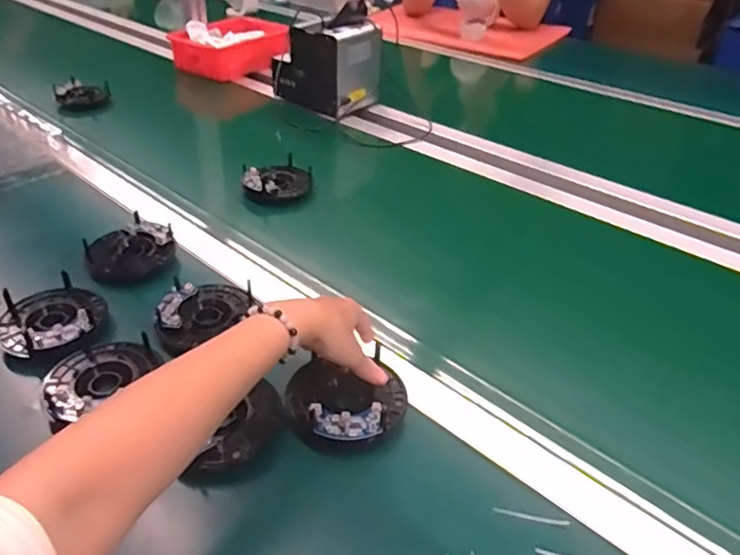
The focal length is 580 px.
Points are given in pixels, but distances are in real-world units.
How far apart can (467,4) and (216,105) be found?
921 millimetres

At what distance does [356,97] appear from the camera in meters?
1.078

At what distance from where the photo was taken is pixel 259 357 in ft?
1.241

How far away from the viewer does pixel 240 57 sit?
128.4cm

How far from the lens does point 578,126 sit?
2.096m

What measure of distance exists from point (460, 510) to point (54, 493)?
0.286 meters

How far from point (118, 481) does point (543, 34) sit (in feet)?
5.752

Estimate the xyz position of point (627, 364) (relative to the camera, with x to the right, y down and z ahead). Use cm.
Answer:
(45.2, 15.4, 104.0)

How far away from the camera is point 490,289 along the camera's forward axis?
3.589 feet

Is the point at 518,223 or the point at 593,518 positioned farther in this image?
the point at 518,223

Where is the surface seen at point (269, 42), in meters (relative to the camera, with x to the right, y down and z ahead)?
(-0.230, -0.536, 1.305)

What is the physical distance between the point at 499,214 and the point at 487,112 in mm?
1109

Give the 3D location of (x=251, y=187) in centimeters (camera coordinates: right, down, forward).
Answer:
(-16.8, -12.8, 80.9)

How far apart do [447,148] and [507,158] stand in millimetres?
113

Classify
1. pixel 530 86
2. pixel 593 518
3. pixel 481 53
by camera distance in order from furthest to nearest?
pixel 530 86 → pixel 481 53 → pixel 593 518

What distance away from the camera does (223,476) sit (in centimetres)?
44.1

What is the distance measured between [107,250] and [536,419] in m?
0.506

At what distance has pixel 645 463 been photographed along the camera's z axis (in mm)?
1009

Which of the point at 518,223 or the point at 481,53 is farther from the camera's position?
the point at 481,53

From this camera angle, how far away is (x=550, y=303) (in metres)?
1.073

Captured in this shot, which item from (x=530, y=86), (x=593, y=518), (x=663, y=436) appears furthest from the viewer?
(x=530, y=86)

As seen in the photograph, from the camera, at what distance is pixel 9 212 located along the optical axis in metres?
0.809

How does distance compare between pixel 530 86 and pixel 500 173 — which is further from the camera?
pixel 530 86
